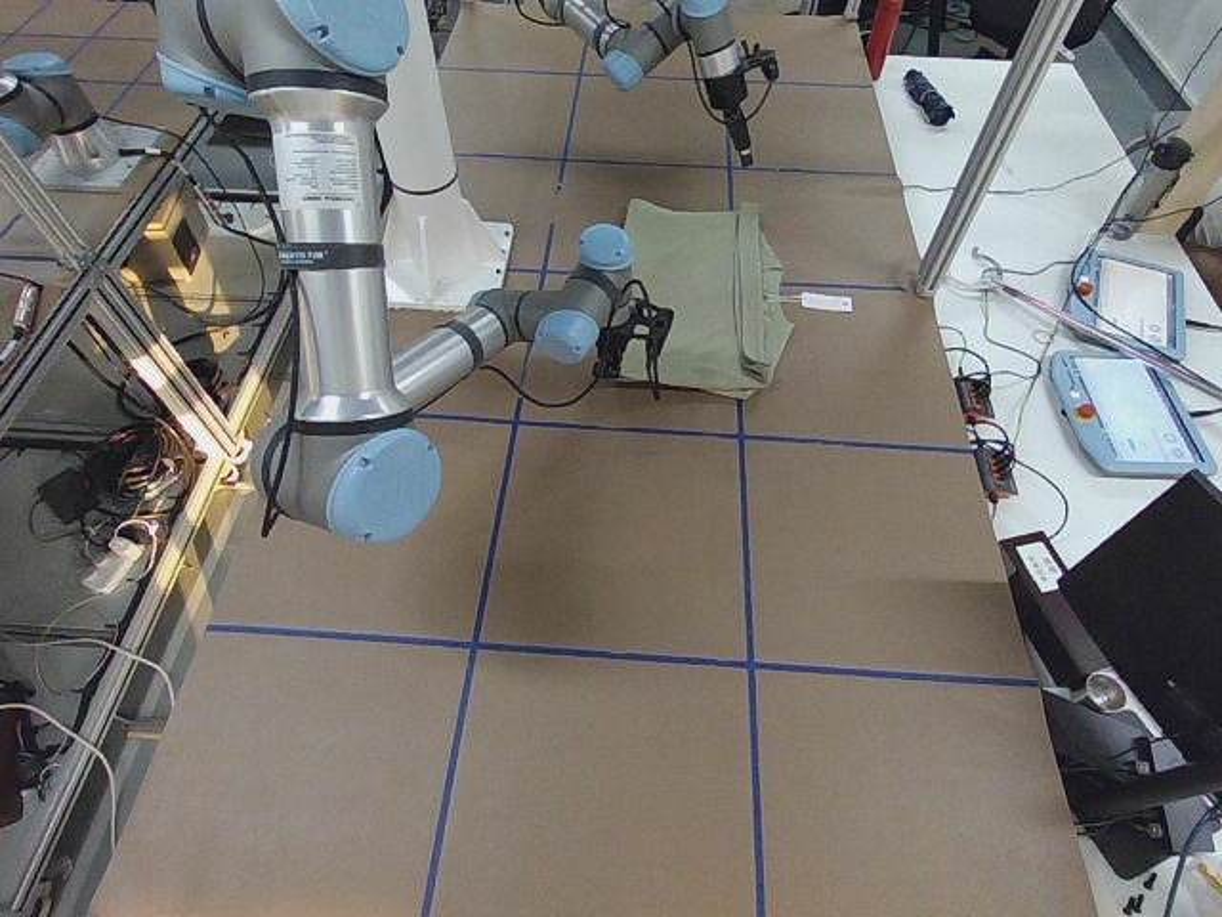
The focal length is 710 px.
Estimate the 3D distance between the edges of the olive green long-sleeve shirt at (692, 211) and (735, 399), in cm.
50.5
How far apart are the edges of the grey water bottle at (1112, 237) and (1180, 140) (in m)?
0.232
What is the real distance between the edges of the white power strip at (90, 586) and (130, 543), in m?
0.155
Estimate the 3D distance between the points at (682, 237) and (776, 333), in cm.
32.2
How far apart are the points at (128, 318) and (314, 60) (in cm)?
141.2
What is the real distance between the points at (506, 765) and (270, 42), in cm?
83.6
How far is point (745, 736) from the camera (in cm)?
95.0
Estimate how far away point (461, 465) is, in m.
1.198
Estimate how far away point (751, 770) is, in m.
0.925
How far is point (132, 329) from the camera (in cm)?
166.7
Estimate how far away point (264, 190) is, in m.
0.645
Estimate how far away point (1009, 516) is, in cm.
126.1
